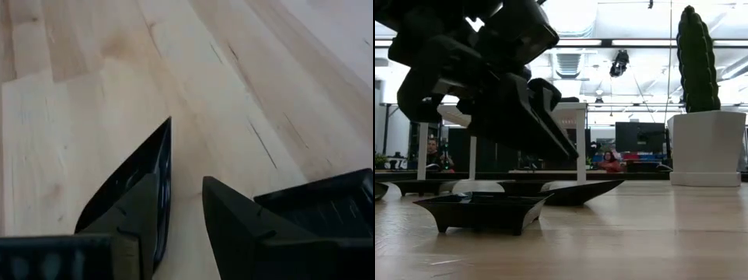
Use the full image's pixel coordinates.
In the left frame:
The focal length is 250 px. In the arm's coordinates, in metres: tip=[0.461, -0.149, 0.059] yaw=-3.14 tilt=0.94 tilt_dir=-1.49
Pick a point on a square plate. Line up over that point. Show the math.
Square plate: at (332, 203)
Going straight down, the gripper lands at: (185, 216)
Offset right in the image ≈ 0.079 m
Offset up in the image ≈ 0.002 m
Image right, in the arm's axes = (cos(yaw), sin(yaw)) = (cos(-3.14), sin(-3.14)) = (-1.000, -0.002)
Image up, in the arm's axes = (-sin(yaw), cos(yaw)) = (0.002, -1.000)
Move = offset right × image right + offset up × image up = 0.079 × (-1.000, -0.002) + 0.002 × (0.002, -1.000) = (-0.079, -0.002) m
New position = tip + move = (0.461, -0.149) + (-0.079, -0.002) = (0.382, -0.151) m
Distance to move = √((-0.079)² + (-0.002)²) = 0.079 m
Lined up before moving (within 0.02 m)? 0.079 ≥ 0.02, so no
